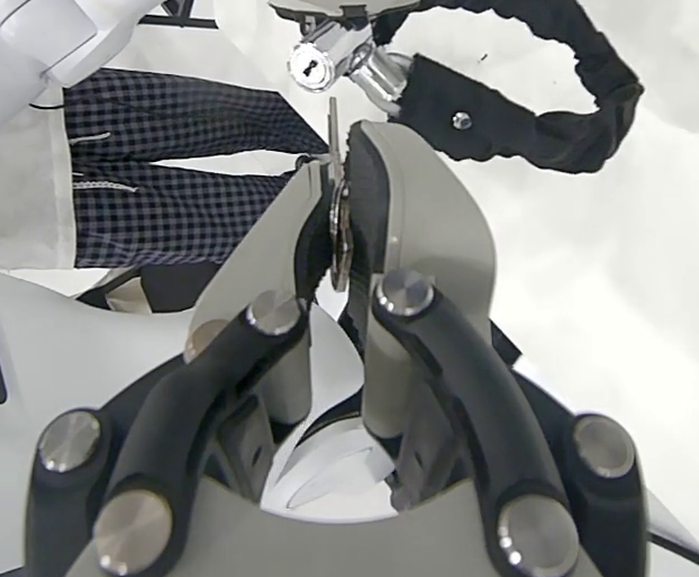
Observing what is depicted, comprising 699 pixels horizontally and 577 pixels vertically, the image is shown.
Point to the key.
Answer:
(336, 131)

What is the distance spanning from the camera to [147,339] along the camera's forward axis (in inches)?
20.21

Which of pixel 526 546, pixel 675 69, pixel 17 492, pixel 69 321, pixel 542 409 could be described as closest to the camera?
pixel 526 546

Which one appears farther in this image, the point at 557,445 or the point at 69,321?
the point at 69,321

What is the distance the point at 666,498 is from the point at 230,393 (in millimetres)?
538

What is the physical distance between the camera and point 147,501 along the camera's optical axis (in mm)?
63

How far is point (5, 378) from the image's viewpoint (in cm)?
36.3

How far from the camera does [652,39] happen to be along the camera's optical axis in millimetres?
385

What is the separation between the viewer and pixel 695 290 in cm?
42.8

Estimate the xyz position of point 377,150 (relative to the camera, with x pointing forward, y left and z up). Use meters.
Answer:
(0.113, -0.005, 0.030)

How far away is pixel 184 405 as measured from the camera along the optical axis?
0.07 metres

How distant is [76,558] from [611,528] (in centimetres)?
6.2

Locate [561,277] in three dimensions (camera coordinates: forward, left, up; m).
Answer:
(0.508, -0.195, 0.011)

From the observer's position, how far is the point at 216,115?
1045 mm

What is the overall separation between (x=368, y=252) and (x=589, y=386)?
0.47 metres

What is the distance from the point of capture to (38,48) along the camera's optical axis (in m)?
0.46

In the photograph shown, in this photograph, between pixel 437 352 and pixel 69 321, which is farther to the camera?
pixel 69 321

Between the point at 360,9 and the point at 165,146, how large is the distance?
0.93 metres
